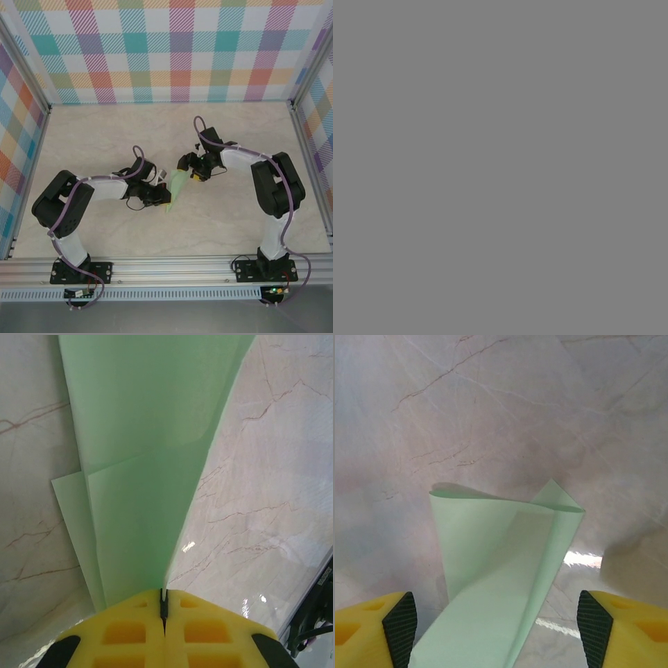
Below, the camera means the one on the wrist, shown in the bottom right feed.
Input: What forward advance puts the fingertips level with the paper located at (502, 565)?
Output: Around 3.1 centimetres
